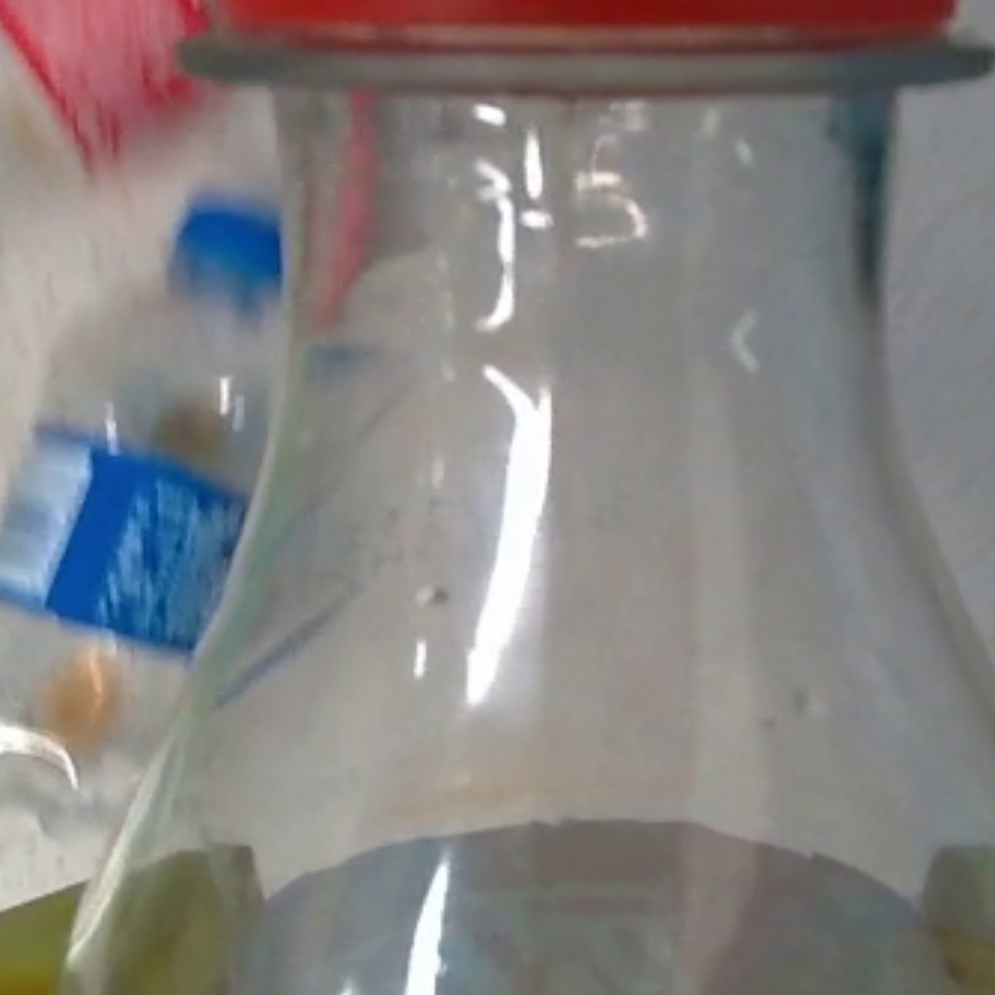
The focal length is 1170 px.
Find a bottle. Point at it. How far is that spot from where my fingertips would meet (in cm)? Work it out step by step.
Where the fingertips would meet: pixel (599, 910), depth ≈ 9.3 cm
Bottle: pixel (96, 585), depth ≈ 26.2 cm
Forward = object depth - fingertip depth = 26.2 - 9.3 = 16.9 cm
Right of the fingertips ≈ -11.1 cm
Down from the fingertips ≈ -1.0 cm
Distance = sqrt(forward^2 + right^2 + down^2) = sqrt(16.9^2 + (-11.1)^2 + (-1.0)^2) = 20.2 cm
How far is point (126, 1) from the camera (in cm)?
28.1
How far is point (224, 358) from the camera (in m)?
0.33
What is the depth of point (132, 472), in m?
0.27
